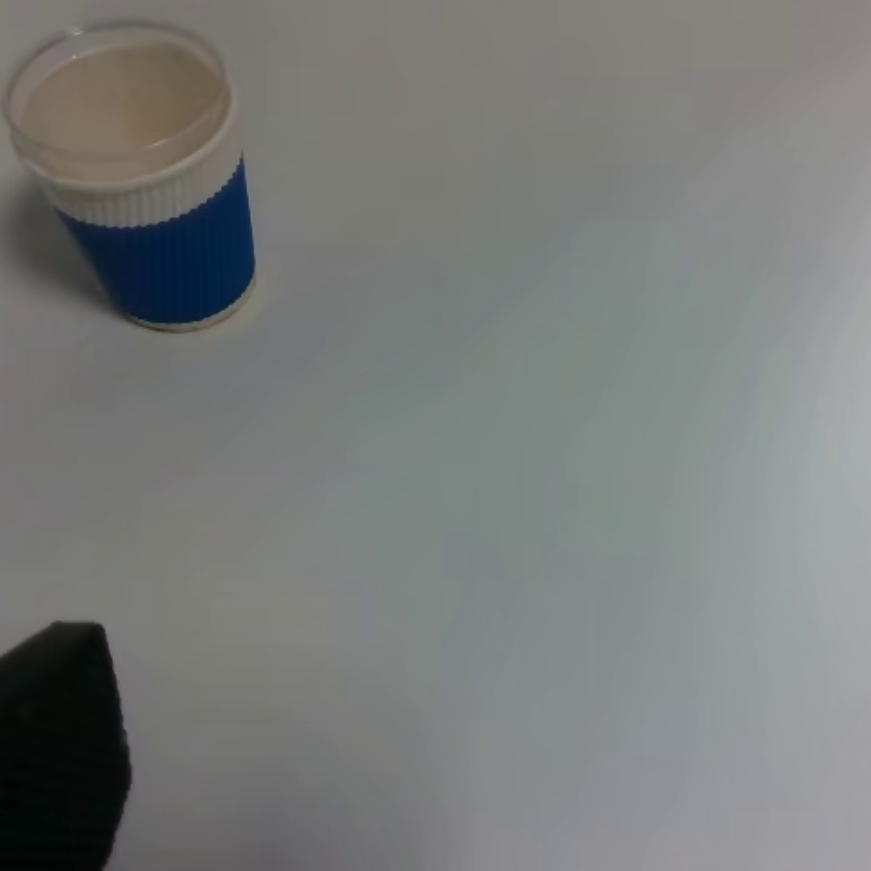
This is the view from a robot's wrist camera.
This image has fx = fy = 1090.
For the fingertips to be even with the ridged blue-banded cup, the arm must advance thirty centimetres.
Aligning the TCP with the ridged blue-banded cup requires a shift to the left.
